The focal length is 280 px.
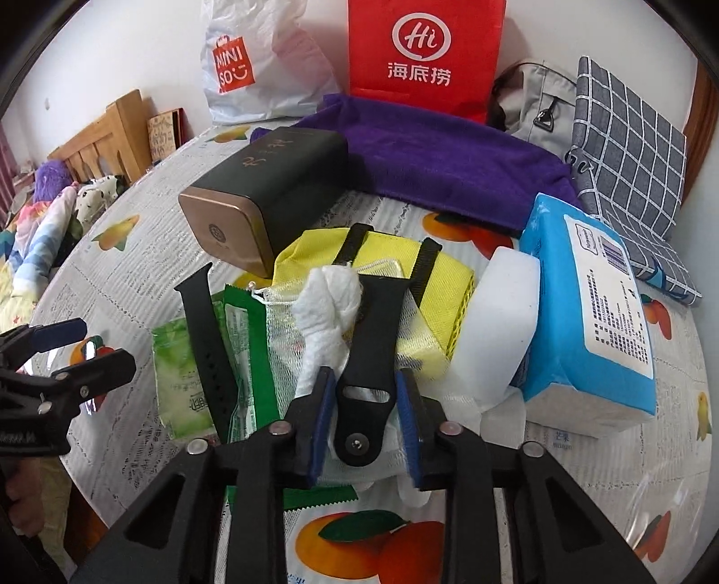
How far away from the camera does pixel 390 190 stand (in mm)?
231

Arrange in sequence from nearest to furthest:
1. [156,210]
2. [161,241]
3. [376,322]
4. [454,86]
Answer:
[376,322] → [161,241] → [156,210] → [454,86]

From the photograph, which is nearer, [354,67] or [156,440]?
[156,440]

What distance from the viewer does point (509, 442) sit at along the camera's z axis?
0.110 meters

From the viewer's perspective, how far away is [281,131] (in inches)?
7.91

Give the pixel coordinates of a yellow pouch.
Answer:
(450, 288)

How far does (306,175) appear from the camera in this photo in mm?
174

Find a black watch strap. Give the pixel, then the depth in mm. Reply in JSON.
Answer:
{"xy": [369, 342], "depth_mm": 107}

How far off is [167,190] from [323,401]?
0.349 metres

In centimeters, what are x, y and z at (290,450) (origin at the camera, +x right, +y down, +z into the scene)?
(-2.1, 4.1, 6.9)

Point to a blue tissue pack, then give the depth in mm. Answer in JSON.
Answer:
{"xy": [589, 324], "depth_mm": 103}

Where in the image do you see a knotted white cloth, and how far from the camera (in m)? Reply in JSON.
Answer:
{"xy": [328, 306], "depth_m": 0.112}

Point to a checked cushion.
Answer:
(629, 148)

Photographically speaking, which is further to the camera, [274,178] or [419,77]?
[419,77]

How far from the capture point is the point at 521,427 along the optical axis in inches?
4.37

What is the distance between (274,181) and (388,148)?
20.2 centimetres

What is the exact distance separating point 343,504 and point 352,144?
0.355m

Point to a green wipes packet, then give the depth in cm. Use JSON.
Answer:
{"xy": [180, 369], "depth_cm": 12.5}

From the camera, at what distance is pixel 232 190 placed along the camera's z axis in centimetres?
14.6

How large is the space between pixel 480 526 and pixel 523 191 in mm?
326

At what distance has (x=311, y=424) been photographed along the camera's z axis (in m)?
0.078

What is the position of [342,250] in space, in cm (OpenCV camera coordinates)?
(-1.2, -2.9, 14.4)

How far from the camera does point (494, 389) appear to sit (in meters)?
0.110
